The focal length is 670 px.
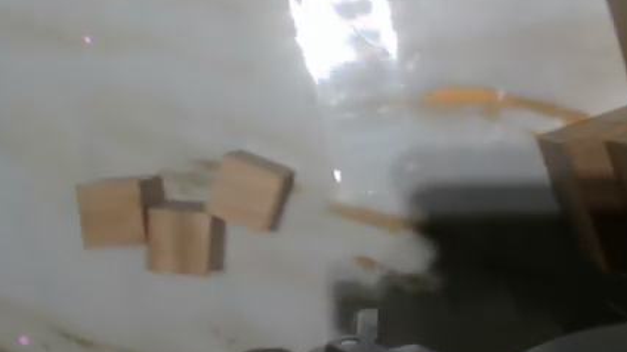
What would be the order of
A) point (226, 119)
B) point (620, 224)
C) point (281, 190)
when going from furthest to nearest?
point (226, 119) → point (281, 190) → point (620, 224)

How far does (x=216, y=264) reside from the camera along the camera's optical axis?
341 mm

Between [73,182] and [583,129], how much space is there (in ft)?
0.833

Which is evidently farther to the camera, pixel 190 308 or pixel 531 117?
pixel 190 308

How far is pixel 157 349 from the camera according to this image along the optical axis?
1.182 ft

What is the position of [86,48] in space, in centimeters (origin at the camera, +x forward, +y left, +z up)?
(34.8, 11.3, 6.4)

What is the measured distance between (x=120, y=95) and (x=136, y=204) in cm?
6.3

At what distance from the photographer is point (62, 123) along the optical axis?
0.354 metres

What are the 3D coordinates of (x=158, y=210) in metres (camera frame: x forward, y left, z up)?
(0.323, 0.072, -0.016)

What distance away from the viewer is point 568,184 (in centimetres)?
28.9

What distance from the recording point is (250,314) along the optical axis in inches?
13.89

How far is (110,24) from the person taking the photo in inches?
13.62

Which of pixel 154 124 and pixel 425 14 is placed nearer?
pixel 425 14

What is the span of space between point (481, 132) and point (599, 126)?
0.197 feet

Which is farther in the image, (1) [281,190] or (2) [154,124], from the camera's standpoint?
(2) [154,124]

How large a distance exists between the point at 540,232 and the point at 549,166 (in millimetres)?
36

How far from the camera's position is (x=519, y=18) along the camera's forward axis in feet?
1.054

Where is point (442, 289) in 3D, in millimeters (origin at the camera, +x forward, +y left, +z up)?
(340, -66, -58)

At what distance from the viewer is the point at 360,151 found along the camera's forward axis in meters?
0.338

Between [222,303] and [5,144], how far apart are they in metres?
0.137

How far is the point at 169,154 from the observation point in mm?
349

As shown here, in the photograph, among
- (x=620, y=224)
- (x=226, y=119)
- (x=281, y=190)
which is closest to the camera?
(x=620, y=224)

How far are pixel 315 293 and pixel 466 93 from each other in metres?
0.128
